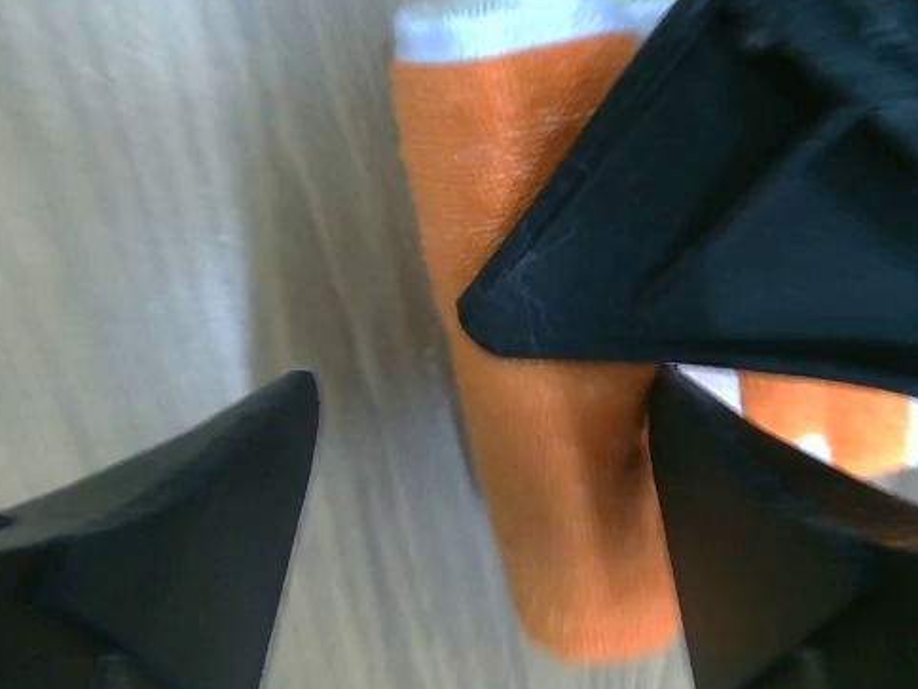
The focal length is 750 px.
how much distance between gripper fingers and the towel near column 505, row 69
=> 6.3 cm
